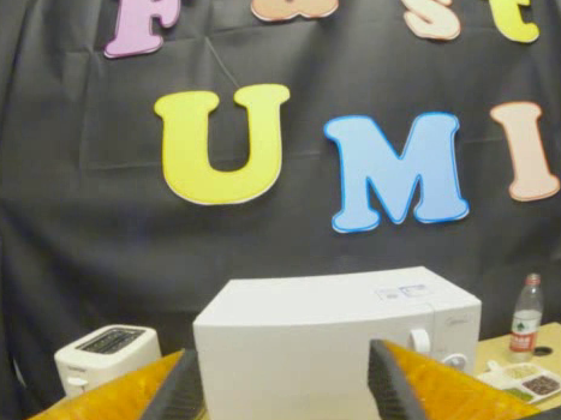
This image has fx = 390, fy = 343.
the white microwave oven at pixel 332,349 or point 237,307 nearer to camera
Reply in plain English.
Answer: The white microwave oven at pixel 332,349, I think.
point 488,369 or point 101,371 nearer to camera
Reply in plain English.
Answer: Point 101,371, I think.
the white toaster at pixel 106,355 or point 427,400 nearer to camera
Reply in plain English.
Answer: Point 427,400, I think.
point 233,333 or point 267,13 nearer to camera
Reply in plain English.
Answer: Point 233,333, I think.
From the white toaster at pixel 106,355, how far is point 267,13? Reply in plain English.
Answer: 1.061 m or so.
